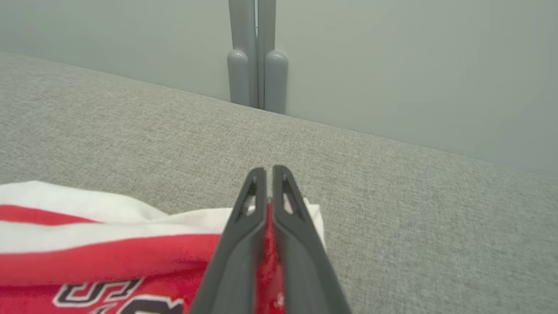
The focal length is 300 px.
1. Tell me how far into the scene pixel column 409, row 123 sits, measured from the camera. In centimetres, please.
50.3
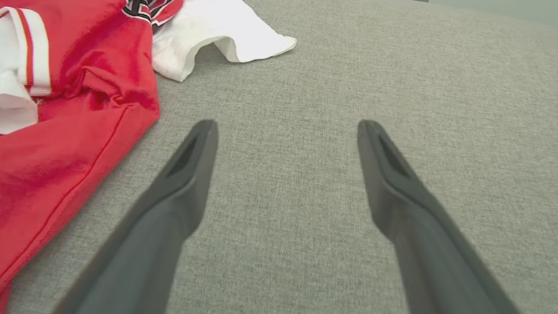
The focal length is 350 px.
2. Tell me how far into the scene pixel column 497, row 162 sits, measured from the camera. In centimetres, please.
22.8
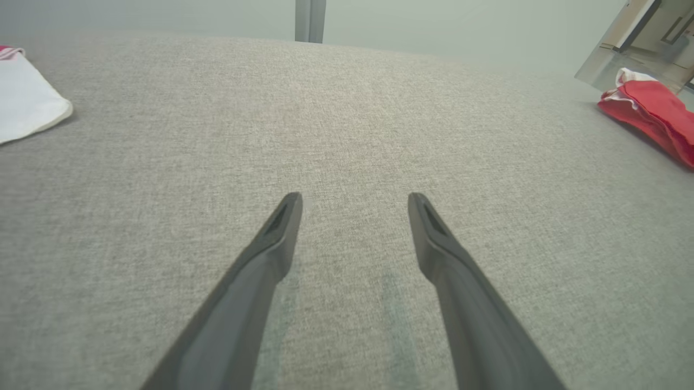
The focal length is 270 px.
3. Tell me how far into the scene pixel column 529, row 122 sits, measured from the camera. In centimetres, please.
26.9
